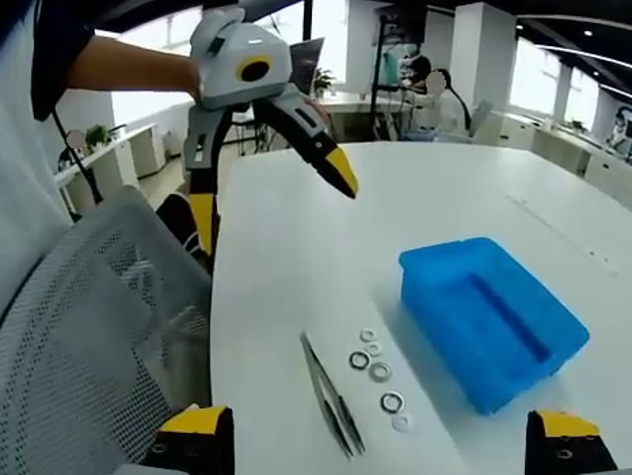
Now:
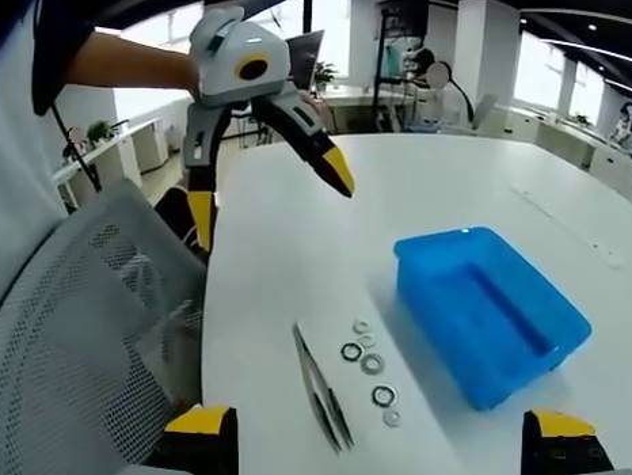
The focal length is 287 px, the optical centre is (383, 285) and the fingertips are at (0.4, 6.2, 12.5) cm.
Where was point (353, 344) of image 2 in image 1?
[360, 352]
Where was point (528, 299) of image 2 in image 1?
[528, 307]
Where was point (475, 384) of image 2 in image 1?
[479, 389]
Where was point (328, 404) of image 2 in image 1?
[339, 411]
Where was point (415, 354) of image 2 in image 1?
[421, 362]
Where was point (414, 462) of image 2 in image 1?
[422, 465]
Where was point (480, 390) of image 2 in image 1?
[484, 394]
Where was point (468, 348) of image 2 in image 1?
[473, 355]
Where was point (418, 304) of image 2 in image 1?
[423, 313]
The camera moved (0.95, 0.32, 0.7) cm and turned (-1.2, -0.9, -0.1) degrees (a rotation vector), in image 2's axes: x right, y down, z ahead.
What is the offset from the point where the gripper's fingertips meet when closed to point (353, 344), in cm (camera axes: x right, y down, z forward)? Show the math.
Same point in image 1: (360, 352)
Lens distortion: small
Without the rotation = (360, 352) rotated by (1.2, 0.9, 0.1) degrees = (365, 346)
Shift in x = 365 - 353 = 12 px
Pixels from centre = 365 - 383 = -18 px
Depth = (focal length * move right - pixels from centre * move ahead) / shift = (287 * 0.95 - (-18) * 0.7) / 12 = (272.65 - (-12.6)) / 12 = 285.25 / 12 = 23.8 cm
Right of the camera = (x - centre x) * depth / focal length = (353 - 383) * 23.8 / 287 = -2.5 cm
Down from the camera = (y - centre y) * depth / focal length = (344 - 285) * 23.8 / 287 = 4.9 cm
Offset = (right, down, depth) - fingertips = (-2.5, 4.9, 23.8) - (0.4, 6.2, 12.5) = (-2.9, -1.3, 11.3) cm
Between the fingers? no
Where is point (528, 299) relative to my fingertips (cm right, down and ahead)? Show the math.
Same point in image 1: (528, 307)
Lens distortion: too large to triangulate
Depth ~ 26.0 cm
Right of the camera ~ 14.4 cm
Down from the camera ~ 1.4 cm
Offset = (right, down, depth) - fingertips = (14.4, 1.4, 26.0) - (0.4, 6.2, 12.5) = (14.0, -4.8, 13.5) cm
Between the fingers? no
